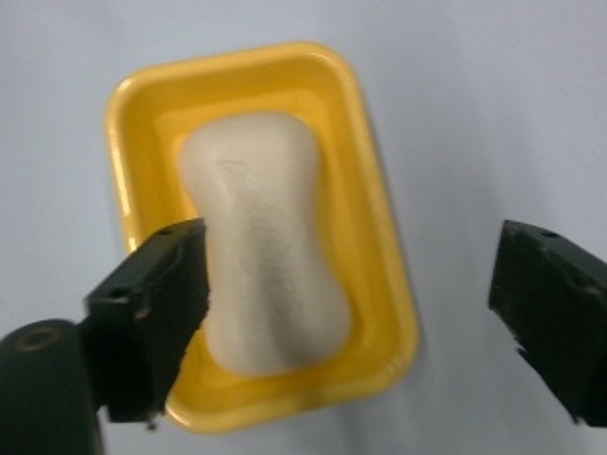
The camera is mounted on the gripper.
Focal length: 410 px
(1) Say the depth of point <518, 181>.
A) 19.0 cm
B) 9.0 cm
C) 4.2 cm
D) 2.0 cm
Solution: A
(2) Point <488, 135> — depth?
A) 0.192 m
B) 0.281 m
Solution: A
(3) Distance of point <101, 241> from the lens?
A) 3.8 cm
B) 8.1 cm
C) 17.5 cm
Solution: C
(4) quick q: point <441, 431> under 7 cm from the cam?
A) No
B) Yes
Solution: A
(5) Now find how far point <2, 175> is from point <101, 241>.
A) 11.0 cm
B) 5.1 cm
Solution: B
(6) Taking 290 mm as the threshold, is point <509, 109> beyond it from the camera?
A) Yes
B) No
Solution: B
